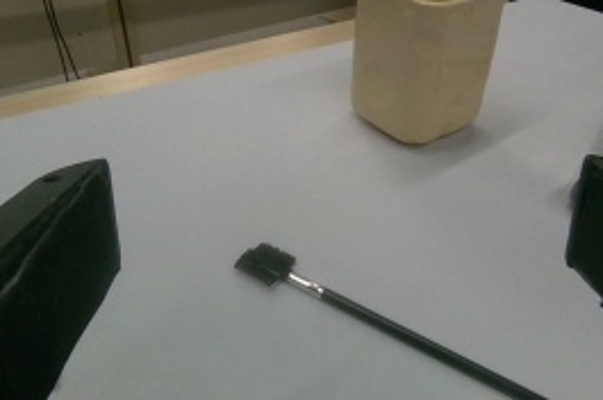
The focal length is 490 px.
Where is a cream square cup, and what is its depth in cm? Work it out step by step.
Pixel: (426, 48)
Endpoints: (352, 39), (487, 70)
Span in pixels = √((487 − 352)² + (70 − 39)²) = 139 px
Actual span ≈ 9.7 cm
Depth = focal length × actual span / span in pixels = 490 × 9.7 / 139 = 34.2 cm
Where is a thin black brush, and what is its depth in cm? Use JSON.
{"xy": [392, 323], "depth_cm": 22.9}
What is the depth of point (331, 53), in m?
0.501
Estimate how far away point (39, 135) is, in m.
0.370
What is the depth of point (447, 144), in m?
0.363
